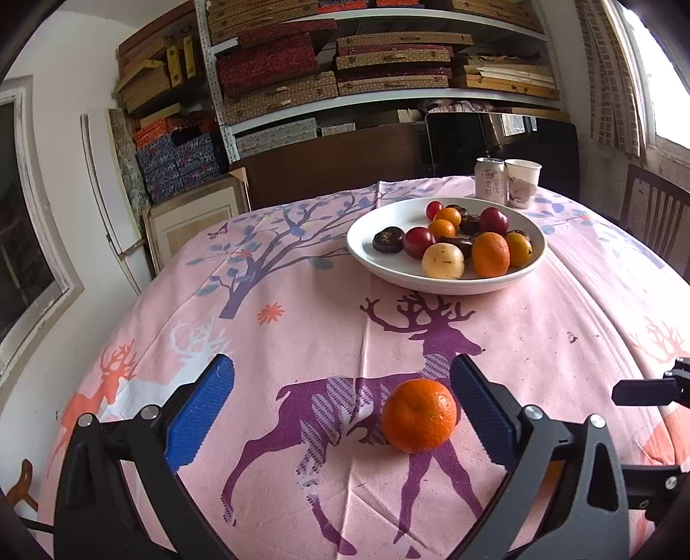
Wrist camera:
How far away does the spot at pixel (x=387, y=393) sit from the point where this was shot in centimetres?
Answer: 18.0 cm
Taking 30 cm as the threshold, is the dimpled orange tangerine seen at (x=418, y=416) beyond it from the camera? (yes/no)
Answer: No
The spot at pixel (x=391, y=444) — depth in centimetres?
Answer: 14.5 cm
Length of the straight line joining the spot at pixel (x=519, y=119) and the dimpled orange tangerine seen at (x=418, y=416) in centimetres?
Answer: 143.8 cm
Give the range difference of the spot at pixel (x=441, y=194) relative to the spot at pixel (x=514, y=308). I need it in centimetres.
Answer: 30.0 cm
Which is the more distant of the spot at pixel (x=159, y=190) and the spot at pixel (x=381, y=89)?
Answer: The spot at pixel (x=159, y=190)
